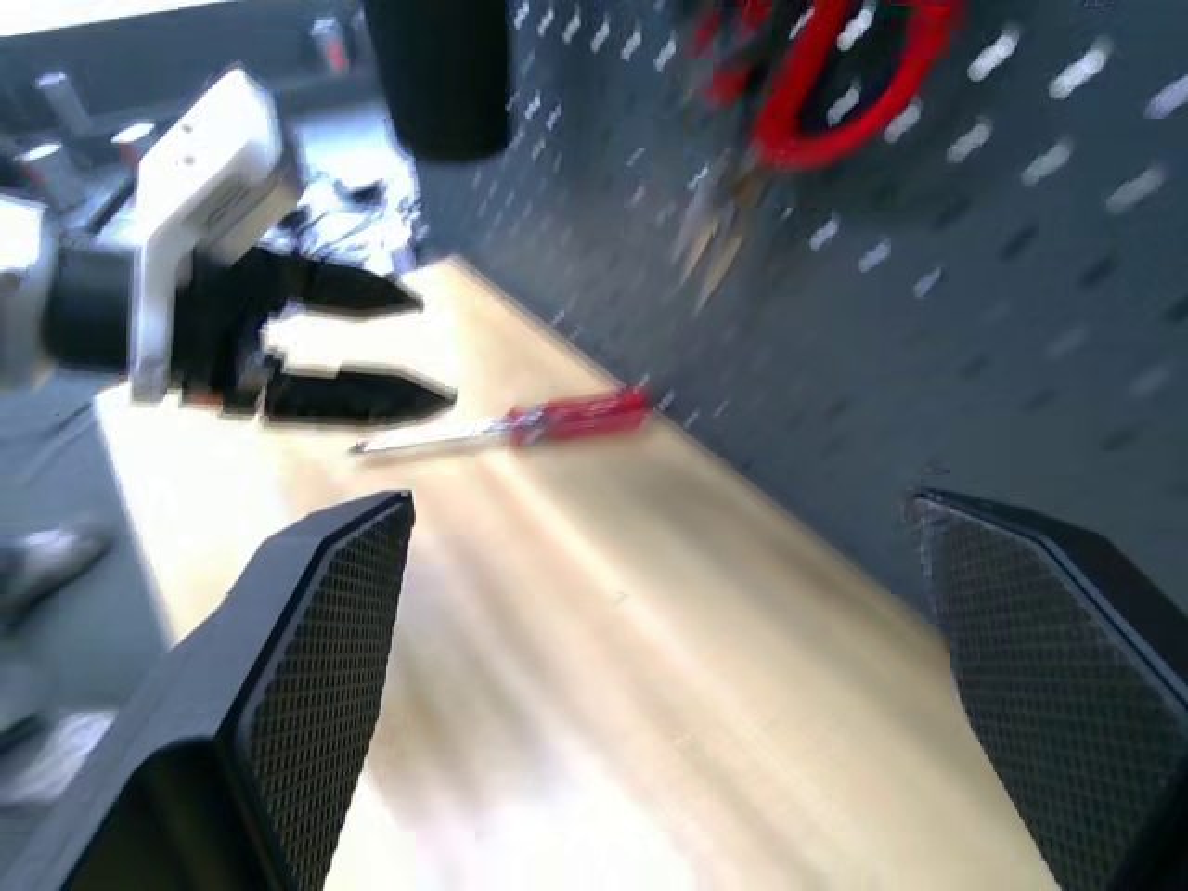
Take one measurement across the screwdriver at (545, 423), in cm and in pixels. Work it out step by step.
Real span ≈ 18.2 cm
Edges: (358, 454), (651, 406)
Span in the image = √((651 − 358)² + (454 − 406)²) = 297 px
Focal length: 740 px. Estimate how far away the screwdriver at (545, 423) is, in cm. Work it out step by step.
Depth = focal length × real span / span in the image = 740 × 18.2 / 297 = 45.3 cm
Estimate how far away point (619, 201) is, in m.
0.362
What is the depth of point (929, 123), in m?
0.211
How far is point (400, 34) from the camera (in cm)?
29.6
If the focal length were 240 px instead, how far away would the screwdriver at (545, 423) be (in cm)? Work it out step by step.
Depth = focal length × real span / span in the image = 240 × 18.2 / 297 = 14.7 cm
